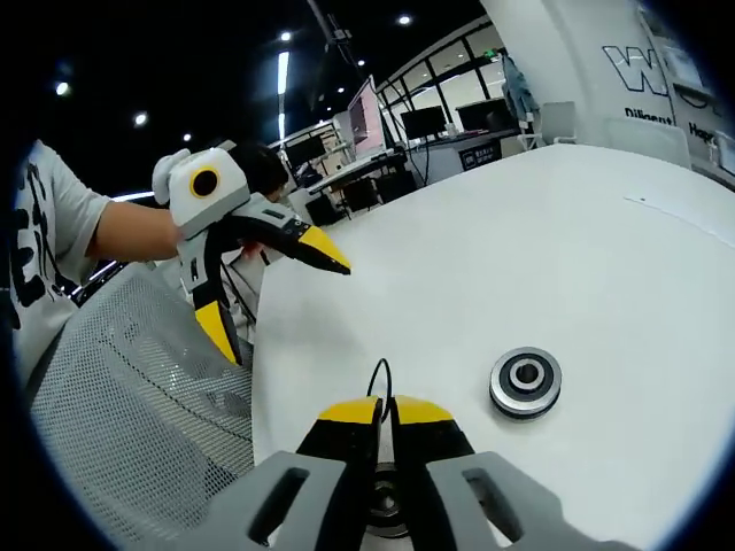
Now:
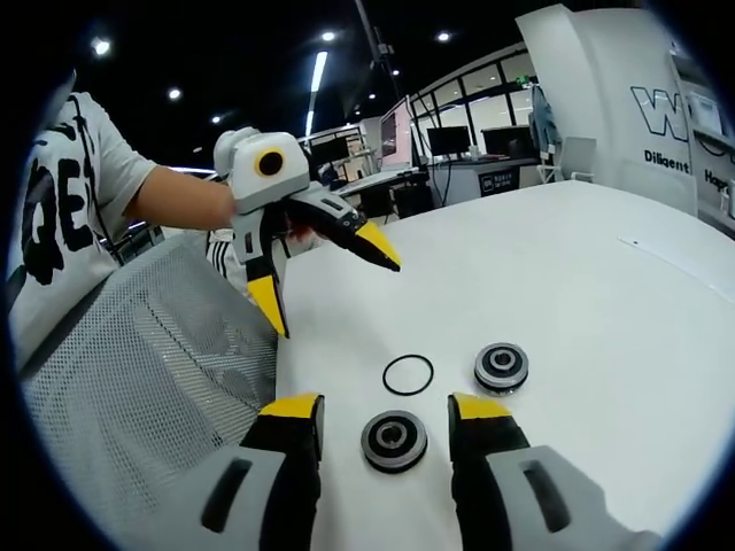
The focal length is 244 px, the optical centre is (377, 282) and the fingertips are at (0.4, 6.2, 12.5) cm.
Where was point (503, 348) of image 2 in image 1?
[526, 356]
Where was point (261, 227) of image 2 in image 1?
[205, 251]
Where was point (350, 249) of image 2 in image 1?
[298, 258]
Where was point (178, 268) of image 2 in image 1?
[138, 299]
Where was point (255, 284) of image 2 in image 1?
[202, 311]
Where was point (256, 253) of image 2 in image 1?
[201, 279]
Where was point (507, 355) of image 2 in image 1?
[532, 367]
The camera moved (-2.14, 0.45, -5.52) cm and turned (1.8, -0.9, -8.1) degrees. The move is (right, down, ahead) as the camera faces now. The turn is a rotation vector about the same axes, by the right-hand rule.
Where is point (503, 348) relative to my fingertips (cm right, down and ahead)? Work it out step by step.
Match in image 1: (526, 356)
Lens distortion: too large to triangulate
Depth by eye ~ 16.4 cm
Right of the camera ~ 9.7 cm
Down from the camera ~ 5.0 cm
Offset = (right, down, depth) - fingertips = (9.7, 5.0, 16.4) - (0.4, 6.2, 12.5) = (9.3, -1.2, 3.9) cm
Is that point where the fingertips would close? no
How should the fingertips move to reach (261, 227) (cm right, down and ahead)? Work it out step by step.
Match in image 1: (205, 251)
Lens distortion: too large to triangulate
Depth by eye ~ 19.5 cm
Right of the camera ~ -10.3 cm
Down from the camera ~ -4.9 cm
Offset = (right, down, depth) - fingertips = (-10.3, -4.9, 19.5) - (0.4, 6.2, 12.5) = (-10.7, -11.1, 7.0) cm
Is that point where the fingertips would close? no
